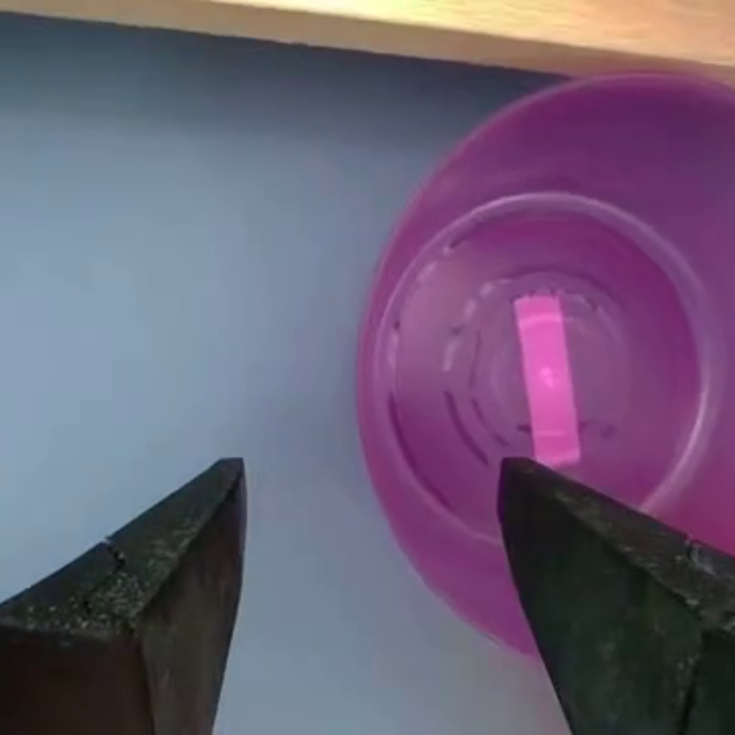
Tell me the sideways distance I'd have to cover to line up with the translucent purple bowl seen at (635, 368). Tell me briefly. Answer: Roughly 7.7 centimetres to the right.
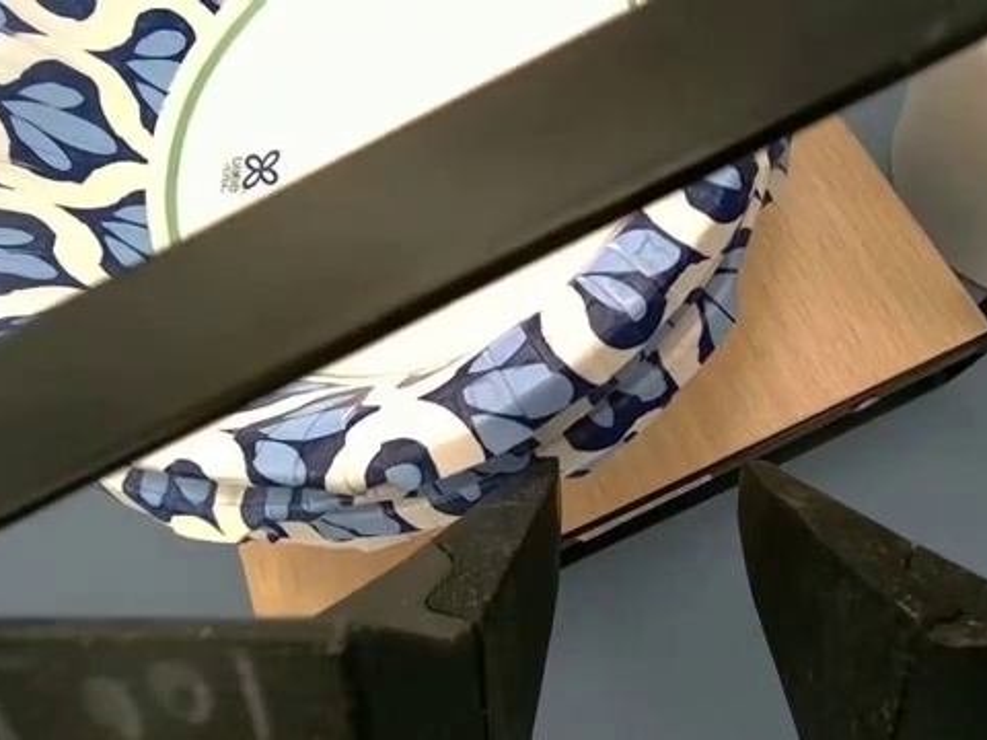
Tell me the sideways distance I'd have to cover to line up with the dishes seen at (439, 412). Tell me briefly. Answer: Roughly 3.5 centimetres to the left.
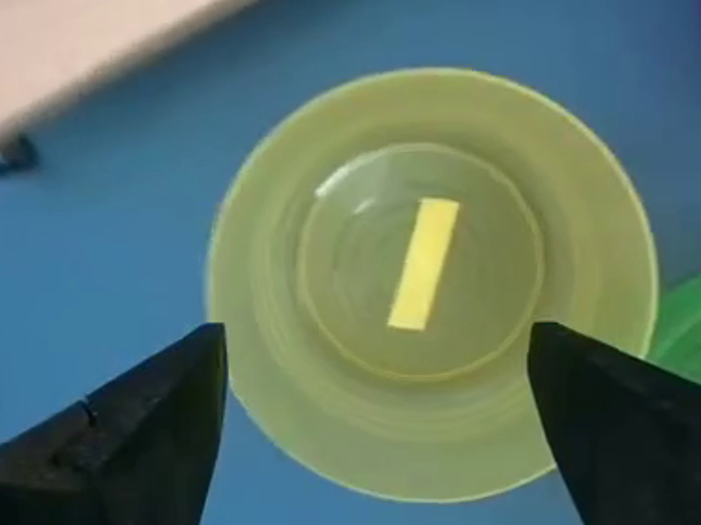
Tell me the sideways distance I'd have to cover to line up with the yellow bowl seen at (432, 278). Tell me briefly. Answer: Roughly 2.6 centimetres to the right.
